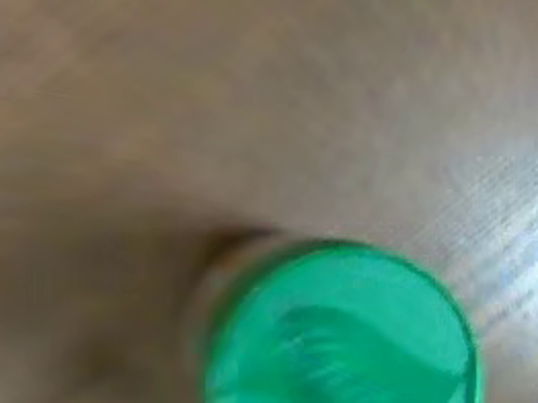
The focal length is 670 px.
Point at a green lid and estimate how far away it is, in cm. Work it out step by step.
Pixel: (341, 383)
Edge pixels: (206, 386), (479, 386)
Span in pixels = 479 - 206 = 273 px
Physical span ≈ 6.6 cm
Depth = focal length * physical span / span in pixels = 670 * 6.6 / 273 = 16.2 cm
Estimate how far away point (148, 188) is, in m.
0.232
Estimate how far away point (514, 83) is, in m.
0.259
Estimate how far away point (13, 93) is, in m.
0.225
